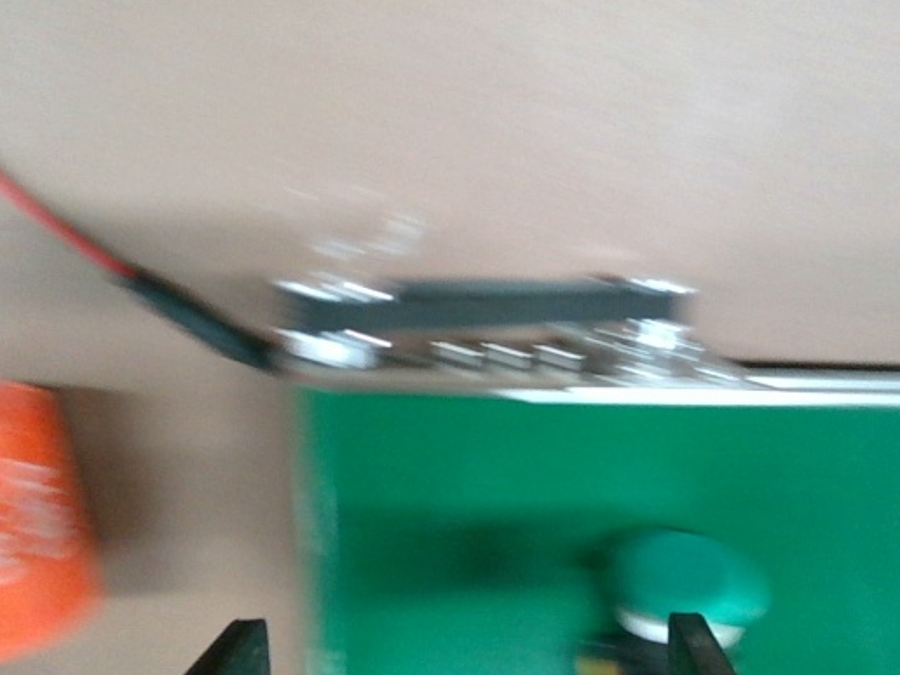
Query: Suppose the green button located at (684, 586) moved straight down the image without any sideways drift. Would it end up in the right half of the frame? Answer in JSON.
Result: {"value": "yes"}
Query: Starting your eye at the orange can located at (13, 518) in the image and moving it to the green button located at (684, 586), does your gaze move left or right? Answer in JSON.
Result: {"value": "right"}
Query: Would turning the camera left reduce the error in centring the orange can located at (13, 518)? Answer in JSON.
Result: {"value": "yes"}
